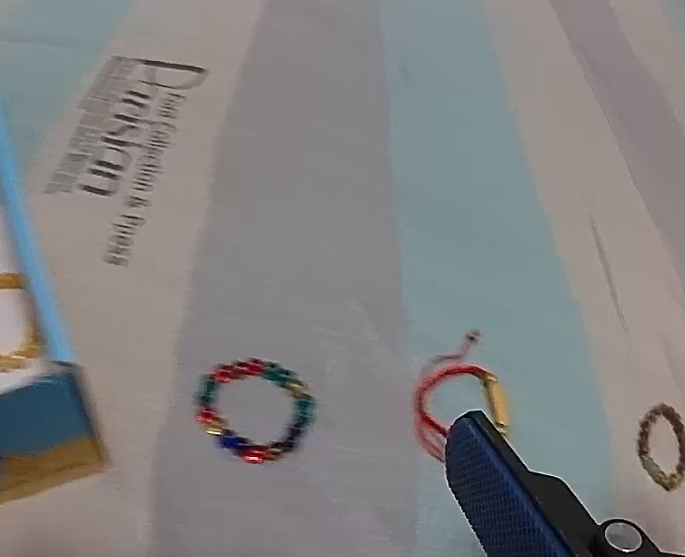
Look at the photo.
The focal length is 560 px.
The depth of the surface at 79,248 is 35.4 centimetres.
The depth of the surface at 222,85 is 50.5 centimetres.
The depth of the surface at 418,306 is 39.0 centimetres.
